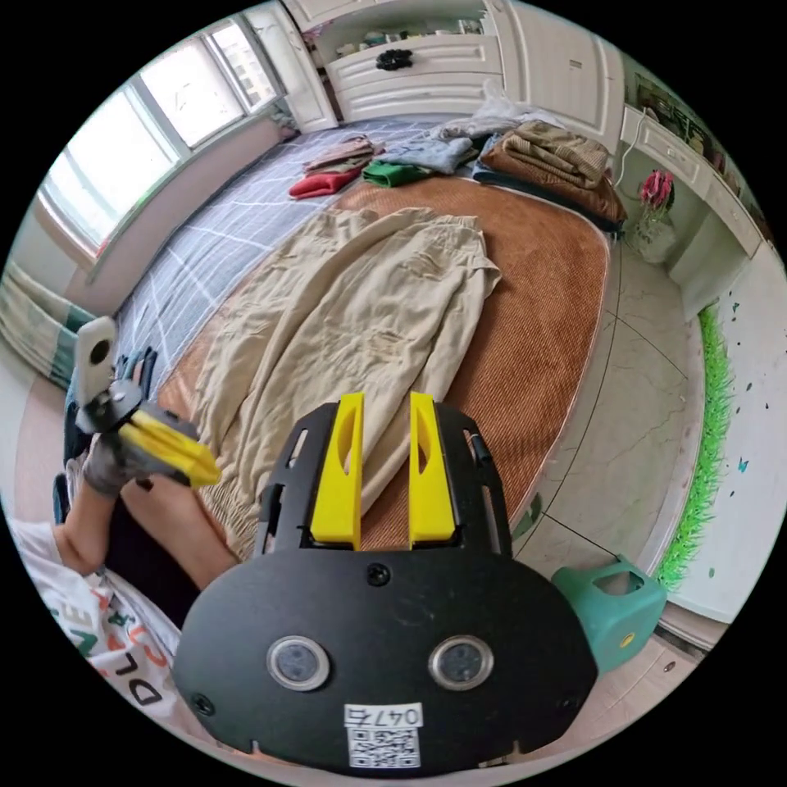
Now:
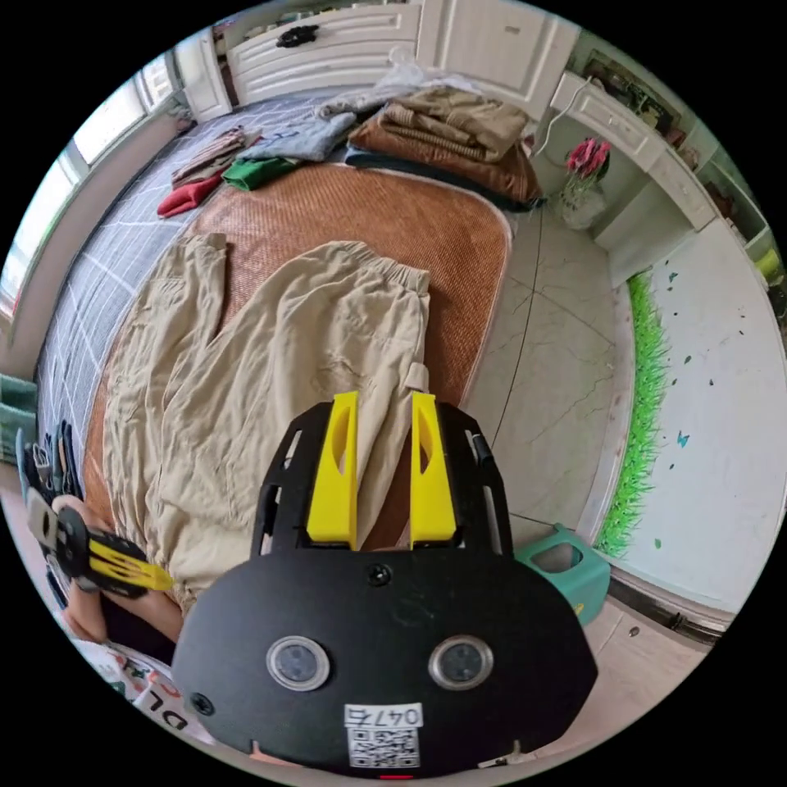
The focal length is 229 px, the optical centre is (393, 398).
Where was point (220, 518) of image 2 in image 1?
hidden
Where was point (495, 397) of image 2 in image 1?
[580, 412]
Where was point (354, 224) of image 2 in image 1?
[492, 222]
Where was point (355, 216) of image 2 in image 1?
[491, 216]
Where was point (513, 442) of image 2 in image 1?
[593, 460]
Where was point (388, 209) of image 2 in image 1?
[516, 216]
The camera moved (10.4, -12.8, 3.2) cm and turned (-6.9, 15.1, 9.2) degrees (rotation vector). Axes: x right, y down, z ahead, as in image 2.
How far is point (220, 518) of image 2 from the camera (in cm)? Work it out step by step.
Same point in image 1: hidden, so can't triangulate
Estimated depth: about 21.7 cm
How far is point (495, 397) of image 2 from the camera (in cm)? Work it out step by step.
Same point in image 1: (580, 412)
Lens distortion: too large to triangulate
Estimated depth: about 78.7 cm
